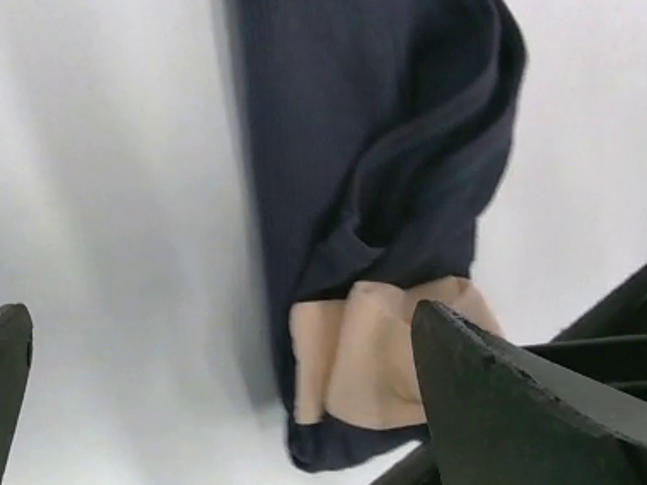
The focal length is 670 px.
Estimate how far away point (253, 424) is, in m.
0.217
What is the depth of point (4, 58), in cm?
15.9
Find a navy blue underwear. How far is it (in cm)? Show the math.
Position in the image: (378, 115)
Endpoints: (251, 177), (511, 149)
Size in the image = √((511 - 251)² + (177 - 149)²) = 262 px
Real size ≈ 8.4 cm
Distance from the camera = focal length × real size / size in the image = 670 × 8.4 / 262 = 21.5 cm
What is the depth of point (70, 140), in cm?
17.1
